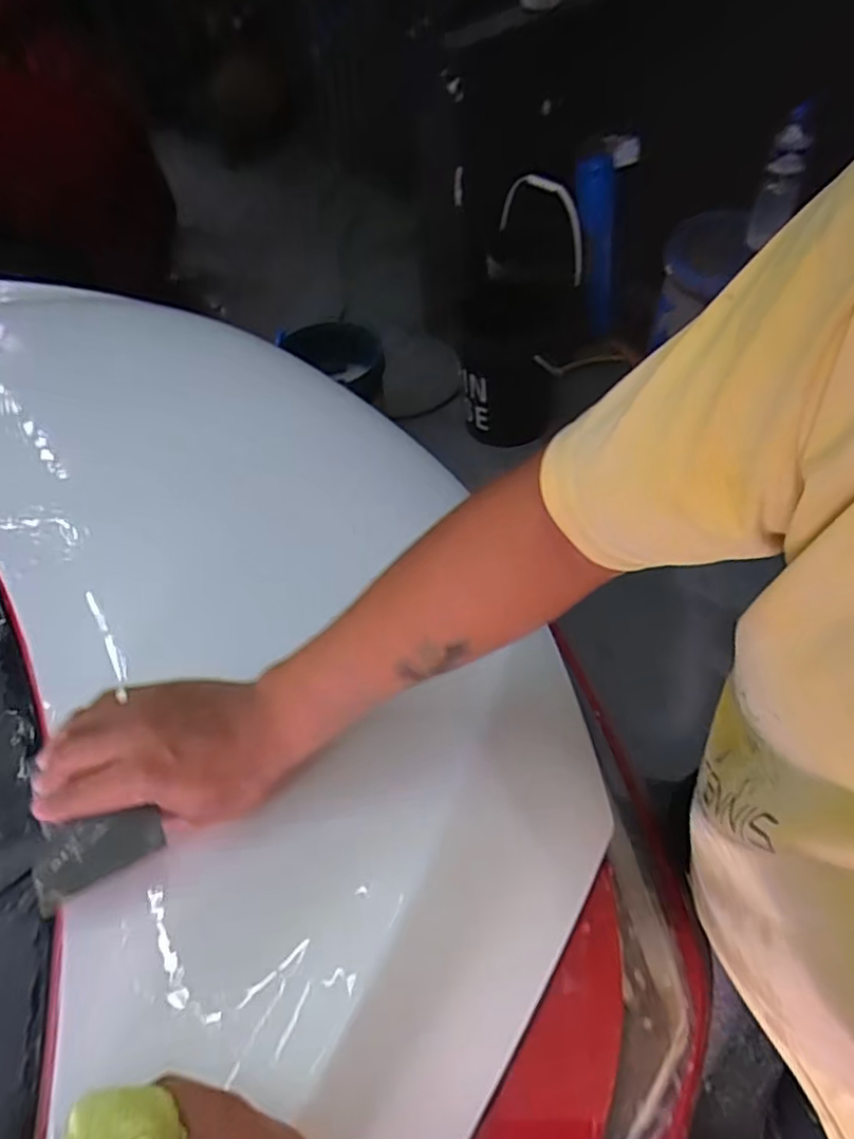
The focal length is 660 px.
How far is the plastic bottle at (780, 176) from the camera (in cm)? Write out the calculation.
Edge pixels: (808, 100), (761, 248)
Physical size ≈ 34.2 cm
Apparent size = √((808 - 761)² + (248 - 100)²) = 155 px
Depth = focal length · physical size / apparent size = 660 · 34.2 / 155 = 145.6 cm
